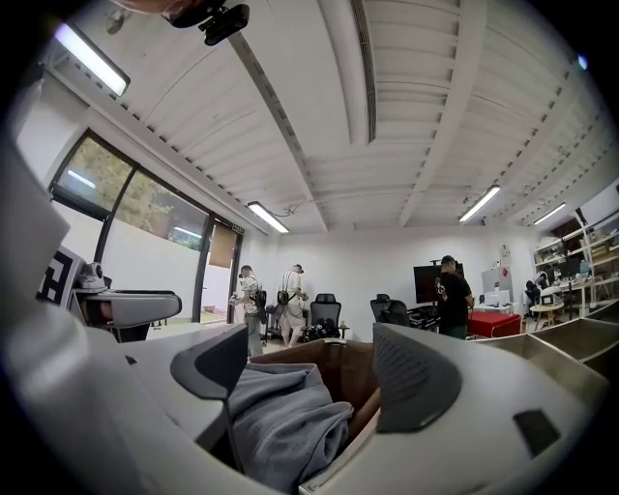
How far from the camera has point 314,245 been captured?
3.67 meters

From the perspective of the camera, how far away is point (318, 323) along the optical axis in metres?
2.31

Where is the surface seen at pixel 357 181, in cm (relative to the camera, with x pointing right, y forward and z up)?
(71.6, 214.0, 108.4)

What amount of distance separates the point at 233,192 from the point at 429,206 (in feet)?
12.90

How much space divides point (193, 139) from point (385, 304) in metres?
3.86

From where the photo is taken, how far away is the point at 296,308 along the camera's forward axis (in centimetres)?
263.2

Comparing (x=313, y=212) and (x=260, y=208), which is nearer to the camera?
(x=260, y=208)

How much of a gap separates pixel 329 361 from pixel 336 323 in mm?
2010

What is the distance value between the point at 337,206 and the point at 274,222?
4.253ft

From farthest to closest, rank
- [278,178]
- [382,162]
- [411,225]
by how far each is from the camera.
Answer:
[411,225] → [278,178] → [382,162]

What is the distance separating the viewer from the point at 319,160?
5.929ft

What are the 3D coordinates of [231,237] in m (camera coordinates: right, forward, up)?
(-1.903, 3.156, 0.277)

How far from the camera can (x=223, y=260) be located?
295.2cm

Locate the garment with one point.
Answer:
[280,425]

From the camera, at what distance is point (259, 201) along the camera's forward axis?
2728 millimetres

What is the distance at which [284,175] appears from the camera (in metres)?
2.06

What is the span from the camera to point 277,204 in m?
2.82

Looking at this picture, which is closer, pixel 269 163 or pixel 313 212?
pixel 269 163
